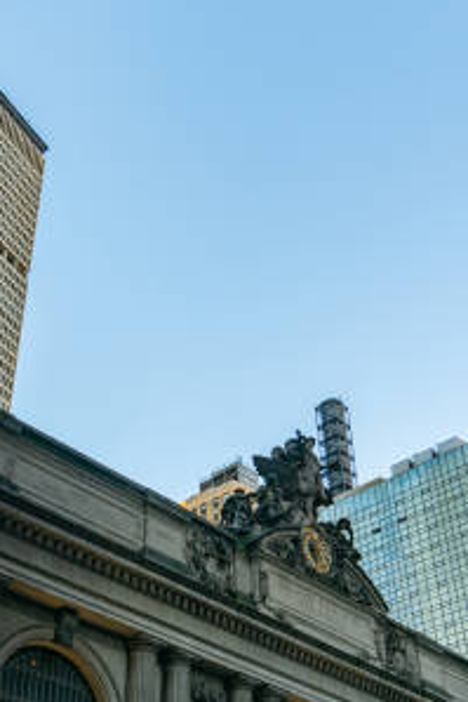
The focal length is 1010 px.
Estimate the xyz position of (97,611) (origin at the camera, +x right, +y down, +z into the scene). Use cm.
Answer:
(-406, 773, 2953)

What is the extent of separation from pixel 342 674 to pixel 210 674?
7.15m

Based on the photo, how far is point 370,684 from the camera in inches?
1551

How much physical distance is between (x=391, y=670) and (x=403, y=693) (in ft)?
3.74

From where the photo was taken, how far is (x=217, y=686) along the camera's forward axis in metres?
33.3

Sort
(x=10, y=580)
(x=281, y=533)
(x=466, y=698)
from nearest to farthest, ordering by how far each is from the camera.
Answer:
(x=10, y=580) < (x=281, y=533) < (x=466, y=698)

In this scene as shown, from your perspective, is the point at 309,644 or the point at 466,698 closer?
the point at 309,644

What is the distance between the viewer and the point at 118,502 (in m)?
33.2

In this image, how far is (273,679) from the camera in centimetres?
3500

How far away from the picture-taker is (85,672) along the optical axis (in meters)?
29.5

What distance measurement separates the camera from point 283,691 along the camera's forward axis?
3511cm

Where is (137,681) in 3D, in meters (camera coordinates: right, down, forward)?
(-2.92, 10.01, 30.03)

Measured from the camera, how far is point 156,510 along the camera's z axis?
113 ft

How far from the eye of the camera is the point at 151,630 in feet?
102

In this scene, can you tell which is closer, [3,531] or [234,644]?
[3,531]

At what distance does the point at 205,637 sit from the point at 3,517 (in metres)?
8.96

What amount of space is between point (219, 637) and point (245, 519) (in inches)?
284

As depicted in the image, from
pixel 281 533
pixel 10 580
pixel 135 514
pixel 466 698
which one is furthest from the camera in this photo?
pixel 466 698

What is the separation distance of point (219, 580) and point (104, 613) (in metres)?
6.46

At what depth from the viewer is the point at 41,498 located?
30534mm

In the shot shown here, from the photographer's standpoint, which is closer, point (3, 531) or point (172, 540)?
point (3, 531)

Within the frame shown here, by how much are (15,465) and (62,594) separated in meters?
4.26

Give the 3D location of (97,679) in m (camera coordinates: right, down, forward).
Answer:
(-4.06, 9.77, 29.47)
